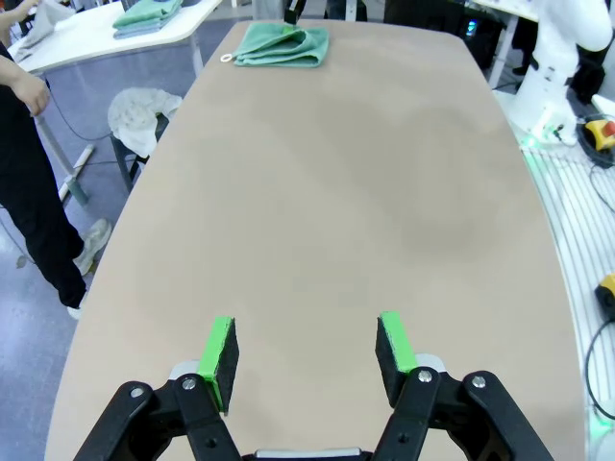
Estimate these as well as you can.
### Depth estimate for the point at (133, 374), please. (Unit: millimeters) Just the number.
314

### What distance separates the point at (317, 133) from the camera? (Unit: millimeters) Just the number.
513

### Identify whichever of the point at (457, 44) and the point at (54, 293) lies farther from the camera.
point at (54, 293)

